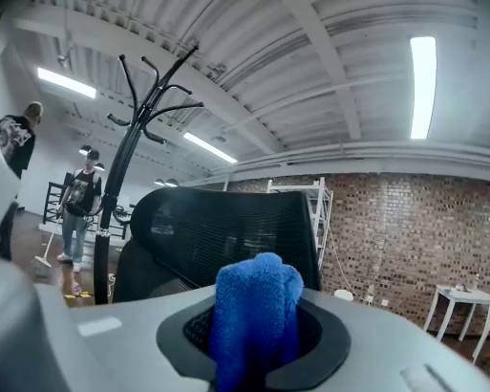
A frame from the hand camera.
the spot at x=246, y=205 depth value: 0.6 ft
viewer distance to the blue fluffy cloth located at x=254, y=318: 0.2 ft
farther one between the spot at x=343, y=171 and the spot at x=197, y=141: The spot at x=197, y=141
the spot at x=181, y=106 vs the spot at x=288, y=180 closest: The spot at x=181, y=106
